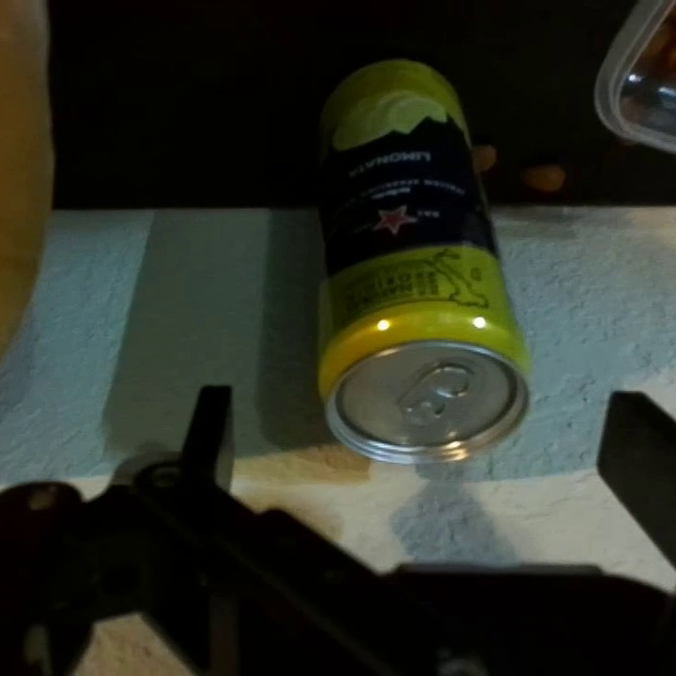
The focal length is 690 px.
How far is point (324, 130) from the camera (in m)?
0.264
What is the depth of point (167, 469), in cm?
11.6
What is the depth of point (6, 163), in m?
0.121
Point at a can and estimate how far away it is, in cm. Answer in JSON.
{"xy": [424, 362], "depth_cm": 17.1}
